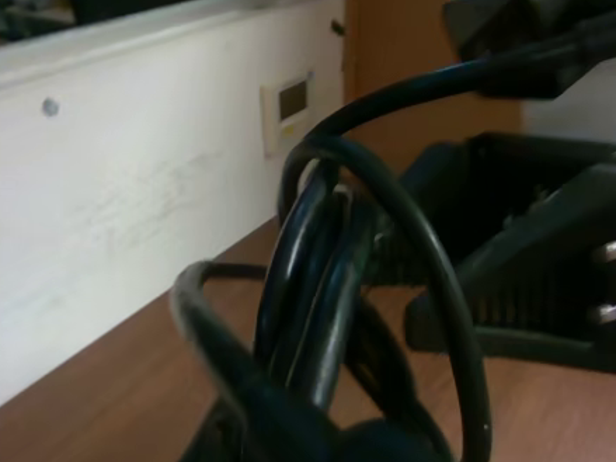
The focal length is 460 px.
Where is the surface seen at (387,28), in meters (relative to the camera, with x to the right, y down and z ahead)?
(0.141, -0.362, 0.830)

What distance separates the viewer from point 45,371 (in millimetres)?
582

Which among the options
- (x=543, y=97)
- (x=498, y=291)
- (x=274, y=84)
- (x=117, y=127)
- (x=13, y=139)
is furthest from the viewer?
(x=274, y=84)

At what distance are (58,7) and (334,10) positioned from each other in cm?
48.2

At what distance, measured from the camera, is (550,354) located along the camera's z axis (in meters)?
0.148

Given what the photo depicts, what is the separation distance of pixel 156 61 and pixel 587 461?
675 millimetres

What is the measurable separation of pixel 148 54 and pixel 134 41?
0.022 metres

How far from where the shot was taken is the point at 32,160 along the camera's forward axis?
0.480m

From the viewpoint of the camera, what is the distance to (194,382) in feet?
1.895

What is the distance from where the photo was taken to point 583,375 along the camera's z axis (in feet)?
1.949

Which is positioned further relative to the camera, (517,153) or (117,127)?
(117,127)

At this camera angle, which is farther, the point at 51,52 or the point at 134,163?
the point at 134,163

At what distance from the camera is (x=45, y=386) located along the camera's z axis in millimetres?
568

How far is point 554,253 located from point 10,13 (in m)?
0.585

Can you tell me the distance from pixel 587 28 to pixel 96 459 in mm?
573

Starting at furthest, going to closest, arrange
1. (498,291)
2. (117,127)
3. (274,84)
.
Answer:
(274,84), (117,127), (498,291)

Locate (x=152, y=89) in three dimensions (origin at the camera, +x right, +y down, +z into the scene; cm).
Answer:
(-20.2, -18.3, 57.5)

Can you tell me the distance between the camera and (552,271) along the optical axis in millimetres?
143

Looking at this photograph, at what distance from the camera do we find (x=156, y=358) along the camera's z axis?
0.609 metres

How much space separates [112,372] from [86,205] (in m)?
0.226

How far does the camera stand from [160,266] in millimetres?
688

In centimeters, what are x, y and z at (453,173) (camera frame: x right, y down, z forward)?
(6.0, -2.4, 19.6)
